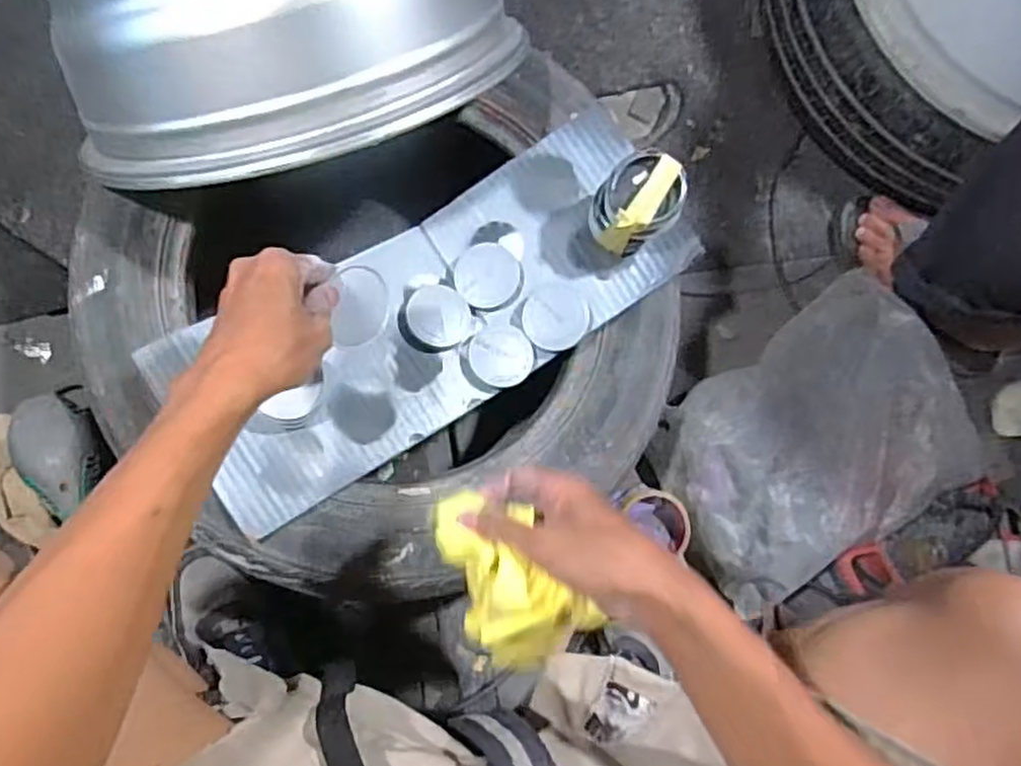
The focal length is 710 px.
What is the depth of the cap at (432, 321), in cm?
63.9
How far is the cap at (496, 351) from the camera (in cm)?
64.3
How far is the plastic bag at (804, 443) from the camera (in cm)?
75.3
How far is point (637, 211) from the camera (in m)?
0.579
